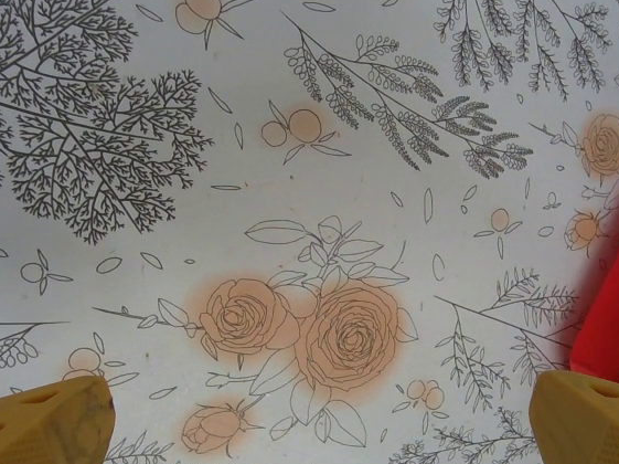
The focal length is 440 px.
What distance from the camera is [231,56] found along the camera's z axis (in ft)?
0.442

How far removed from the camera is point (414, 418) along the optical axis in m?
0.174

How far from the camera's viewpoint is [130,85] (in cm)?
12.7

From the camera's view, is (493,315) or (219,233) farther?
(493,315)

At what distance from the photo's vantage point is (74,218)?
0.126 metres

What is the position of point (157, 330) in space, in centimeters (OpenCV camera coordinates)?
(-4.8, 3.1, 13.8)

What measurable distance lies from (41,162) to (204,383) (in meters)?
0.084

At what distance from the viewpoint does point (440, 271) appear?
170mm

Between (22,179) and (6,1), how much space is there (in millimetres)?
47

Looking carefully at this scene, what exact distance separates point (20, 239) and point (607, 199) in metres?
0.230

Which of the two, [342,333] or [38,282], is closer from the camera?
[38,282]

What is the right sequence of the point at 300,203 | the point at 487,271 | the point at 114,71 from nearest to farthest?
1. the point at 114,71
2. the point at 300,203
3. the point at 487,271

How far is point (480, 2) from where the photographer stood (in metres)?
0.161

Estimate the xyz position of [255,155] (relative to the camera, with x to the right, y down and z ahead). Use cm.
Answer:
(-1.7, -2.5, 14.1)

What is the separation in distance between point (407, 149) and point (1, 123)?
12.7 centimetres

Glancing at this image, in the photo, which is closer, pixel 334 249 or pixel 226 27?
pixel 226 27

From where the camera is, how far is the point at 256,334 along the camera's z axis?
148mm

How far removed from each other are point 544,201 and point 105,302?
0.173 meters

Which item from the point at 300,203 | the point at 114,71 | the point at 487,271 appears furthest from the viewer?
the point at 487,271

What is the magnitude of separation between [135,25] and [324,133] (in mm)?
65

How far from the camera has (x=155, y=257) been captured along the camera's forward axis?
13.5 centimetres

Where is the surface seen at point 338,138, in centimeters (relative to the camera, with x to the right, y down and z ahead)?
(1.0, -3.2, 14.9)

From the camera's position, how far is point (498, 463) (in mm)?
193
